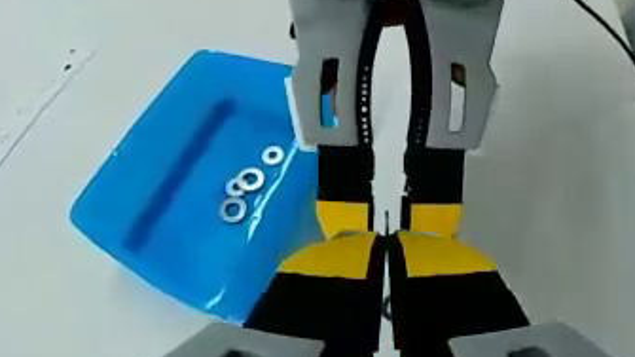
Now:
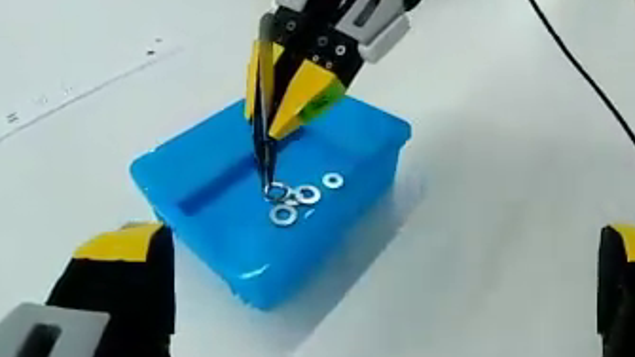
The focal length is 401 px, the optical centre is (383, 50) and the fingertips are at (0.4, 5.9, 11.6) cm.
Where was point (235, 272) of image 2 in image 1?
[204, 300]
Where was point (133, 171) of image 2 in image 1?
[75, 217]
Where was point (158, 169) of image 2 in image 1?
[99, 204]
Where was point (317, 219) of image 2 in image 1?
[271, 205]
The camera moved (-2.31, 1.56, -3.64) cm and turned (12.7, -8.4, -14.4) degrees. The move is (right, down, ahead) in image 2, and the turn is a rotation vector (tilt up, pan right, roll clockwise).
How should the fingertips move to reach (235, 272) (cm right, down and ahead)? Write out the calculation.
Same point in image 1: (204, 300)
Lens distortion: too large to triangulate
Estimated depth ≈ 16.4 cm
Right of the camera ≈ -7.2 cm
Down from the camera ≈ 10.8 cm
Offset = (right, down, depth) - fingertips = (-7.2, 10.8, 16.4) - (0.4, 5.9, 11.6) = (-7.6, 4.9, 4.8) cm
Would the fingertips close on that exact spot? no
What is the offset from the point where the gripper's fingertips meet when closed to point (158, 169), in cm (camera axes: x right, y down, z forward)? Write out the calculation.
Same point in image 1: (99, 204)
Lens distortion: significant, but it mostly cancels in the depth
Corrected for the turn = (99, 204) rotated by (-12.7, 8.4, 14.4) degrees = (120, 223)
Shift in y = 223 - 169 = 54 px
Pixels from centre = 223 - 50 = 173 px
Depth = (focal length · move down - pixels from centre · move ahead) / shift = (401 · 1.56 - 173 · (-3.64)) / 54 = (625.56 - (-629.72)) / 54 = 1255.28 / 54 = 23.2 cm
Right of the camera ≈ -15.2 cm
Down from the camera ≈ 8.1 cm
Offset = (right, down, depth) - fingertips = (-15.2, 8.1, 23.2) - (0.4, 5.9, 11.6) = (-15.6, 2.2, 11.6) cm
Would the fingertips close on that exact spot? no
